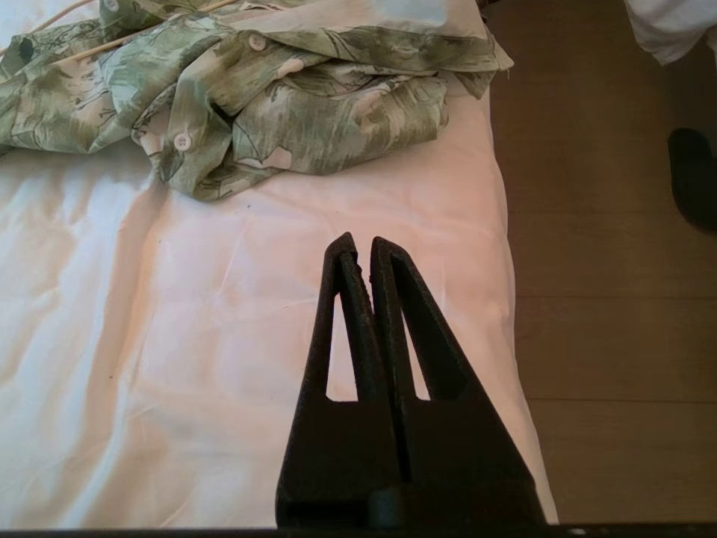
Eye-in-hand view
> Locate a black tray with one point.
I don't see any black tray in this image.
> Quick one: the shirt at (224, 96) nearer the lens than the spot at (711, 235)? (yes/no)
yes
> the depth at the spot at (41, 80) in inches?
14.7 inches
